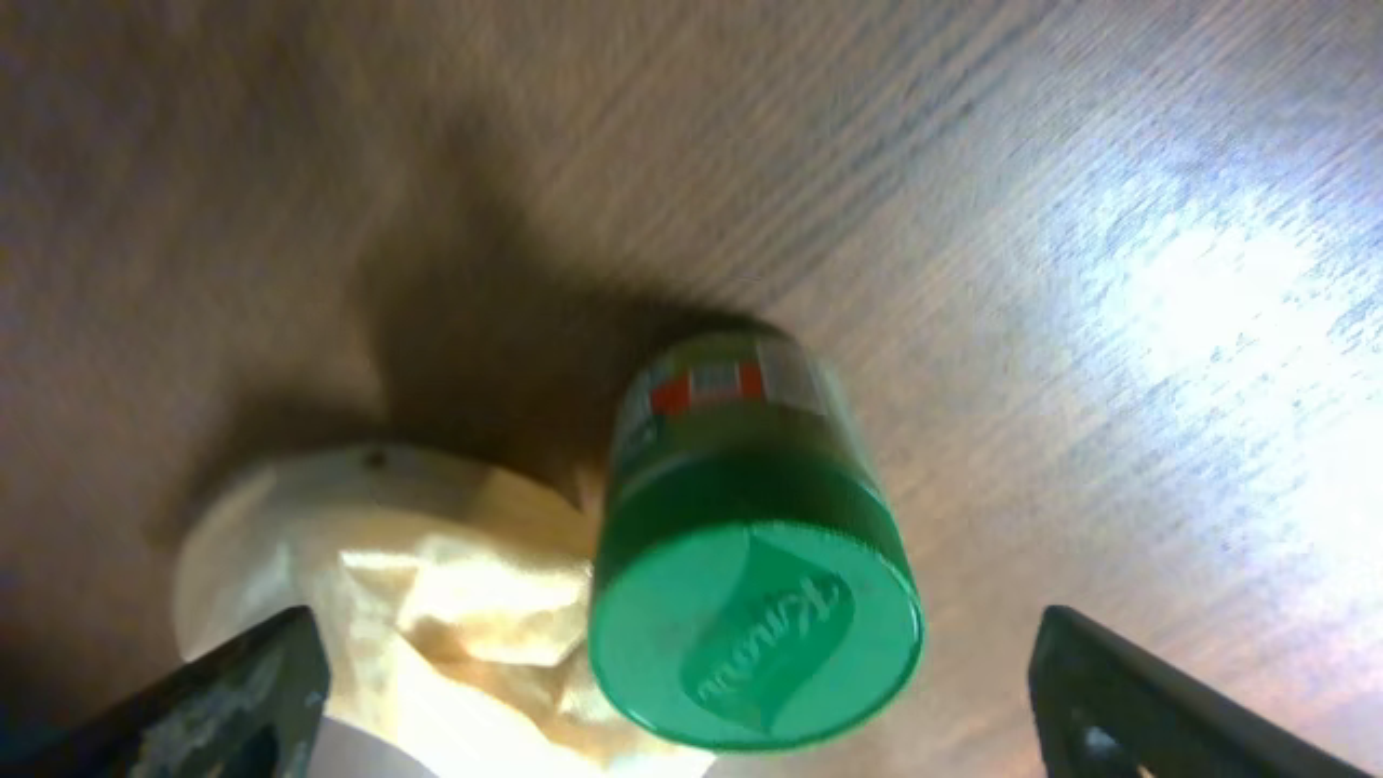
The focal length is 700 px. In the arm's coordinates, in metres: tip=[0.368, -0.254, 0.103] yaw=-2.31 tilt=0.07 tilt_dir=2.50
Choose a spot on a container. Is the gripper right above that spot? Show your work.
Container: pixel (757, 612)
Going straight down, the gripper lands at: (684, 473)
Error right in the picture: about 0.014 m
Error up in the picture: about -0.023 m
Picture right, in the arm's axes = (cos(yaw), sin(yaw)) = (cos(-2.31), sin(-2.31)) = (-0.674, -0.739)
Picture up, in the arm's axes = (-sin(yaw), cos(yaw)) = (0.739, -0.674)
Move = error right * picture right + error up * picture up = 0.014 * (-0.674, -0.739) + (-0.023) * (0.739, -0.674) = (-0.026, 0.005) m
Target = tip + move = (0.368, -0.254) + (-0.026, 0.005) = (0.342, -0.249) m
Distance to move = sqrt((-0.026)^2 + 0.005^2) = 0.026 m
Lined up (within 0.02 m)? 0.026 >= 0.02, so no
